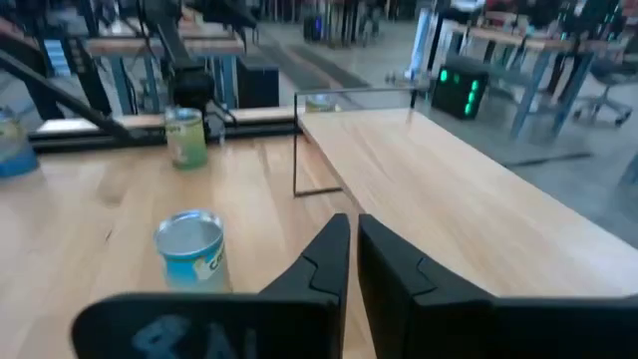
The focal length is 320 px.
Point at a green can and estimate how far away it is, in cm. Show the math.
Location: (182, 119)
Edge pixels: (181, 108), (190, 168)
Span in pixels = sqrt((190 - 181)^2 + (168 - 108)^2) = 61 px
Real span ≈ 11.2 cm
Distance = focal length * real span / span in pixels = 320 * 11.2 / 61 = 58.8 cm
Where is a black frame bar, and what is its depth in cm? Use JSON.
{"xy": [300, 193], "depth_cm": 56.6}
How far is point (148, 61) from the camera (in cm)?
191.6
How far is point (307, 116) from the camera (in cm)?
48.4
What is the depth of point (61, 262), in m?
0.405
